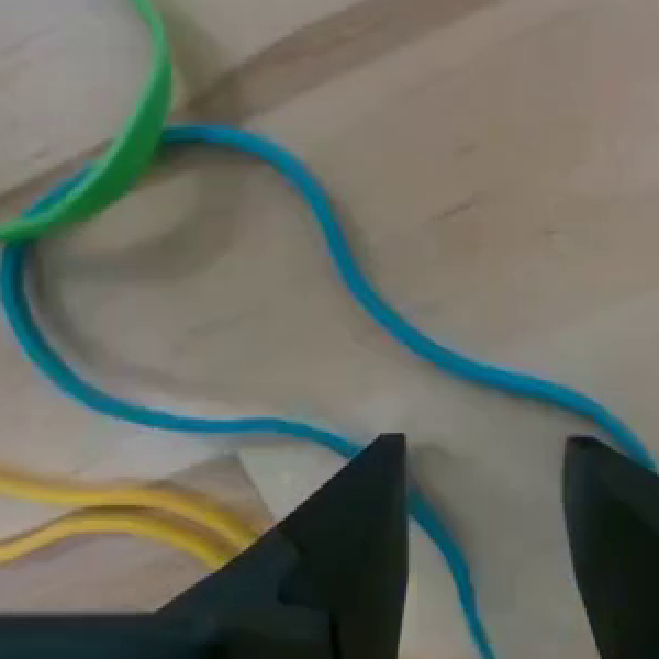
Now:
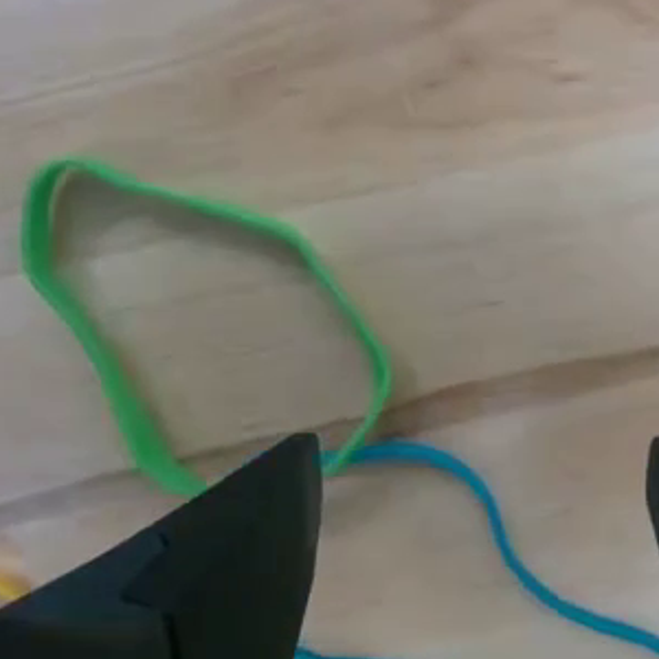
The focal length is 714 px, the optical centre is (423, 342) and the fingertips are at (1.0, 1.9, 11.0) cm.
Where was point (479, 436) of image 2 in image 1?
[311, 113]
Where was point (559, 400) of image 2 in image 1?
[407, 44]
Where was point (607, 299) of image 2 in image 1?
out of view
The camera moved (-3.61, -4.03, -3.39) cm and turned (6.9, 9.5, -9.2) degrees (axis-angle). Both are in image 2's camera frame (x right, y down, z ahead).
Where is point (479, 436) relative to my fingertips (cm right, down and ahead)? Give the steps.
Match in image 1: (311, 113)
Lens distortion: small
Corrected for the turn = (311, 113) rotated by (-6.9, -9.5, 9.2) degrees = (224, 174)
Disparity in y = 174 − 436 = -262 px
Pixels from centre = 174 − 342 = -168 px
Depth = (focal length × move down − pixels from centre × move ahead) ÷ disparity = (714 × (-4.03) − (-168) × (-3.39)) ÷ (-262) = (-2877.42 − 569.52) ÷ (-262) = -3446.94 ÷ (-262) = 13.2 cm
Right of the camera = (x − centre x) × depth ÷ focal length = (479 − 423) × 13.2 ÷ 714 = 1.0 cm
Down from the camera = (y − centre y) × depth ÷ focal length = (436 − 342) × 13.2 ÷ 714 = 1.7 cm
From the fingertips = (right, down, depth) − fingertips = (1.0, 1.7, 13.2) − (1.0, 1.9, 11.0) = (0.0, -0.2, 2.2) cm
Between the fingers? no
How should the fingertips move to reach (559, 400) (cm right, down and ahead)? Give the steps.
Match in image 1: (407, 44)
Lens distortion: small
Corrected for the turn = (407, 44) rotated by (-6.9, -9.5, 9.2) degrees = (331, 129)
Disparity in y = 129 − 400 = -271 px
Pixels from centre = 129 − 342 = -213 px
Depth = (focal length × move down − pixels from centre × move ahead) ÷ disparity = (714 × (-4.03) − (-213) × (-3.39)) ÷ (-271) = (-2877.42 − 722.07) ÷ (-271) = -3599.49 ÷ (-271) = 13.3 cm
Right of the camera = (x − centre x) × depth ÷ focal length = (559 − 423) × 13.3 ÷ 714 = 2.5 cm
Down from the camera = (y − centre y) × depth ÷ focal length = (400 − 342) × 13.3 ÷ 714 = 1.1 cm
From the fingertips = (right, down, depth) − fingertips = (2.5, 1.1, 13.3) − (1.0, 1.9, 11.0) = (1.5, -0.8, 2.3) cm
Between the fingers? no
